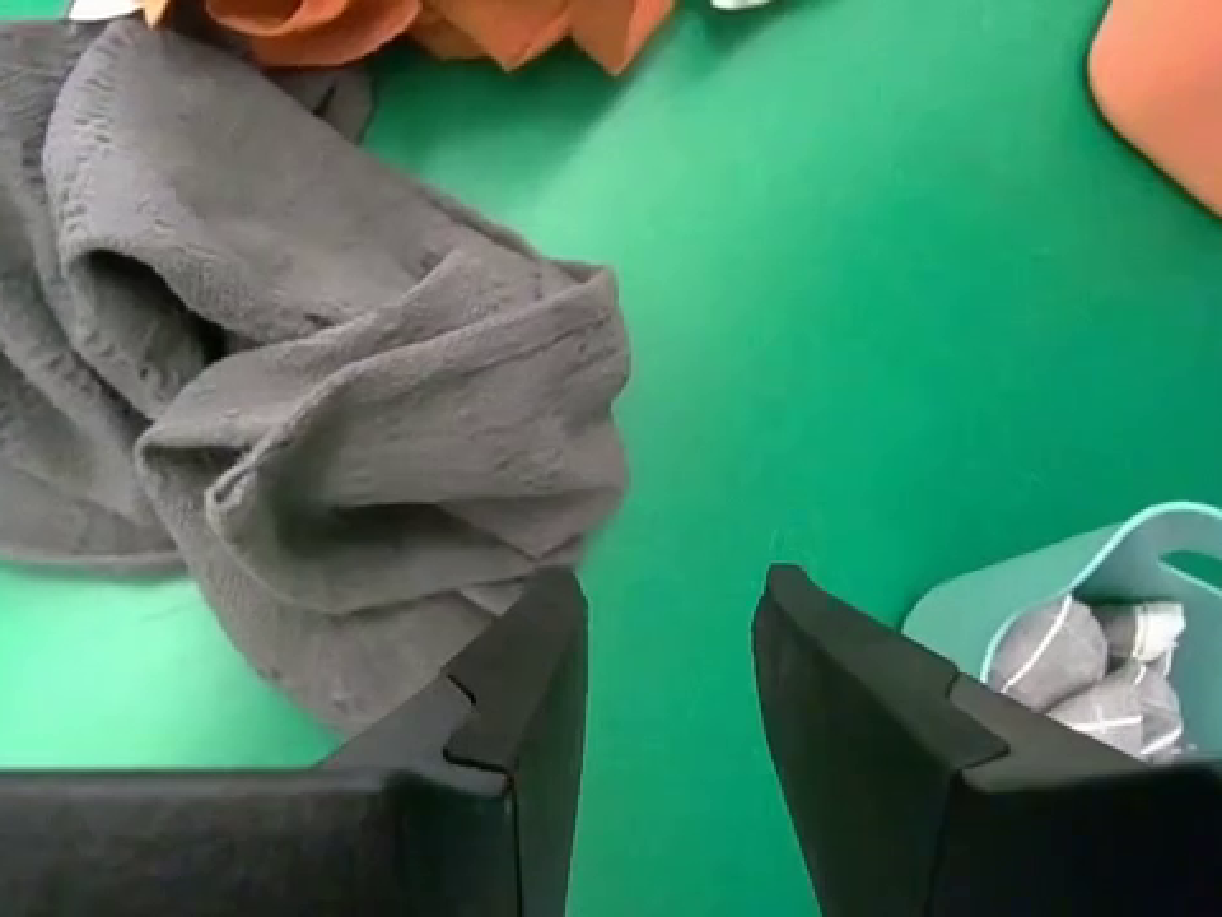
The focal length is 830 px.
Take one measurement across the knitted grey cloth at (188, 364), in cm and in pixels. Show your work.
Real size ≈ 20.8 cm
Edges: (104, 570), (307, 75)
Size in pixels = sqrt((307 - 104)^2 + (570 - 75)^2) = 535 px
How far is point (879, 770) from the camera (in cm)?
6.8
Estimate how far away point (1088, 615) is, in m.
0.311
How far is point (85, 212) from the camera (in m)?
0.215
